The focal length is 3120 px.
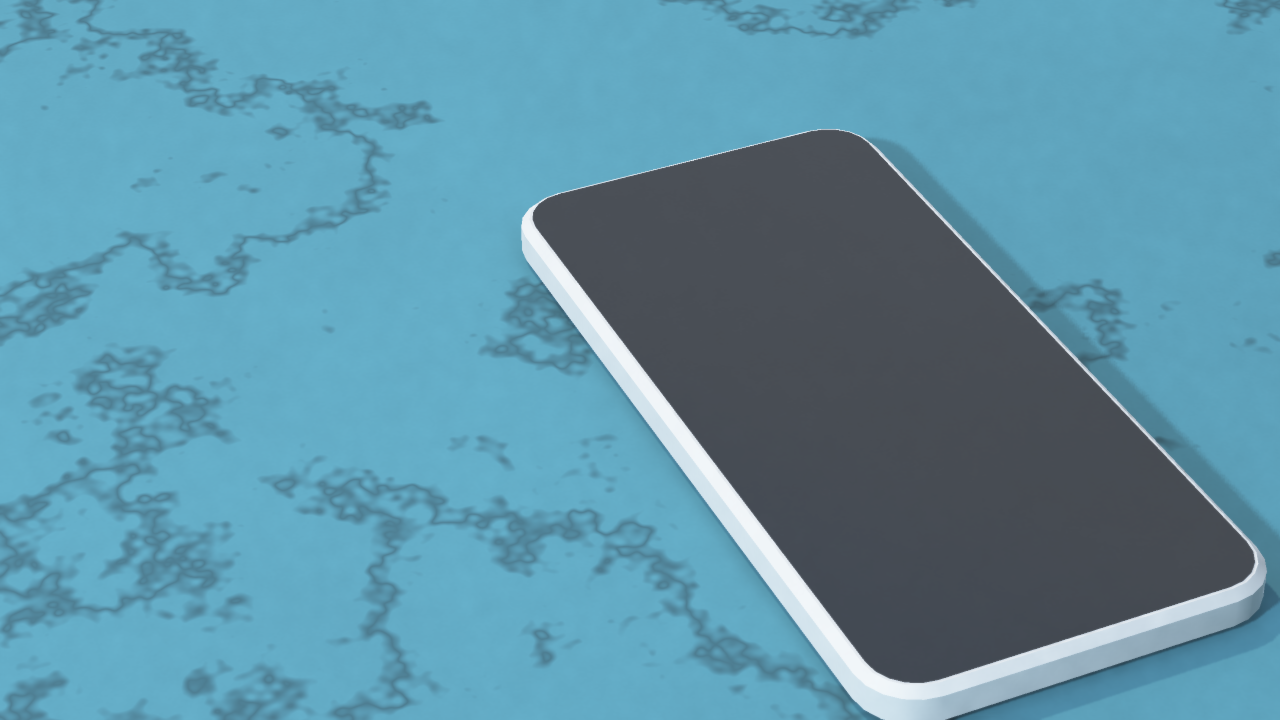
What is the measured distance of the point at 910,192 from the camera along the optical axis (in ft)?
1.873

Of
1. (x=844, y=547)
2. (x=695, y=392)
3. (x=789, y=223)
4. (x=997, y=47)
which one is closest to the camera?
(x=844, y=547)

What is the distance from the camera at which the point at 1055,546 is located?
1.607 feet

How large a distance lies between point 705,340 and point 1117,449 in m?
0.073

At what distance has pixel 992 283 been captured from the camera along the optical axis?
54.8 cm

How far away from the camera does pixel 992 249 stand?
571 millimetres

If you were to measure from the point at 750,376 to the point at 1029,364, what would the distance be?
1.87 inches

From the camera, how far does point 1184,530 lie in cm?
49.3

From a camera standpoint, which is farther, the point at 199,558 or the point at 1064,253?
the point at 1064,253

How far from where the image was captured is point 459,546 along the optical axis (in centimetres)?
50.3

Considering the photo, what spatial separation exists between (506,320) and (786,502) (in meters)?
0.078

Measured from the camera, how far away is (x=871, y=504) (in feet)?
1.635

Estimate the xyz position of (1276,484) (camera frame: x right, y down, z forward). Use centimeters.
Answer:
(10.5, 2.1, 51.5)

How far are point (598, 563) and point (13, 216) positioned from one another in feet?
0.488

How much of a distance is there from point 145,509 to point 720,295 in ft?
0.352

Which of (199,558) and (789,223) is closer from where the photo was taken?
(199,558)

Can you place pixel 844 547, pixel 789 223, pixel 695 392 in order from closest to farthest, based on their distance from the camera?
pixel 844 547 < pixel 695 392 < pixel 789 223

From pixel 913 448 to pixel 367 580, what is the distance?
0.300 feet

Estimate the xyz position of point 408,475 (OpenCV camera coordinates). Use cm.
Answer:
(-3.8, 1.9, 51.8)

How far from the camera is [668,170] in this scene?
1.893 ft

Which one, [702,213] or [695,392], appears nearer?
[695,392]

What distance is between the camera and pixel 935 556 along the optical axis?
488mm

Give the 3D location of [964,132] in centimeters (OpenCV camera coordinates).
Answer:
(6.3, -4.4, 60.3)
